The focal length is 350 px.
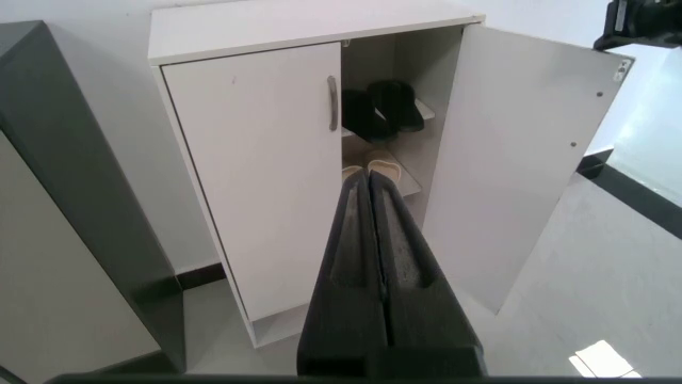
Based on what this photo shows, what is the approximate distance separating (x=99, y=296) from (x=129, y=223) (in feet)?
0.489

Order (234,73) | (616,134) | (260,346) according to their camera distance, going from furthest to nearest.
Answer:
(616,134) > (260,346) > (234,73)

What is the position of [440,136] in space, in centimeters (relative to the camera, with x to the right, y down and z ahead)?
(19.6, -11.7, 67.8)

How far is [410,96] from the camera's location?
26.47 inches

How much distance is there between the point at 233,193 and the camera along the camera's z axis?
52.8 centimetres

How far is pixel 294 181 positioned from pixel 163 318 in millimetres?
435

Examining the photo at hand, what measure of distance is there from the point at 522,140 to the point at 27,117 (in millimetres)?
673

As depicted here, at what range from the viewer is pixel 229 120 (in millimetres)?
461

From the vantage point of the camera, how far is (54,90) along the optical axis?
51.1cm

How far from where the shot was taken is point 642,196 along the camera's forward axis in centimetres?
120.2

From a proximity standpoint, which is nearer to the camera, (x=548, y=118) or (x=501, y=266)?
(x=548, y=118)

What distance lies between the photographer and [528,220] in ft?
1.877

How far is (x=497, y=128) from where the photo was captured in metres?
0.562

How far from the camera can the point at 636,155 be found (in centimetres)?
127.6

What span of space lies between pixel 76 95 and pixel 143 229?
0.284 metres

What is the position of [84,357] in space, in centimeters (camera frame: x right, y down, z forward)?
(-47.3, 30.0, 64.2)

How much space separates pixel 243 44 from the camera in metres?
0.420

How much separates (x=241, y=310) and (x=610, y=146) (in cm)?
153.5

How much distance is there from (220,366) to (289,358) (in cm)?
15.8

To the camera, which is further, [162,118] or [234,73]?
[162,118]

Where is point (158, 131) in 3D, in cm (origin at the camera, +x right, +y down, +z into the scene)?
(-35.5, -12.6, 67.9)

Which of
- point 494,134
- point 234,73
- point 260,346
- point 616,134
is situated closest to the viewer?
point 234,73

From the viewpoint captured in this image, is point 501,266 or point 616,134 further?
point 616,134
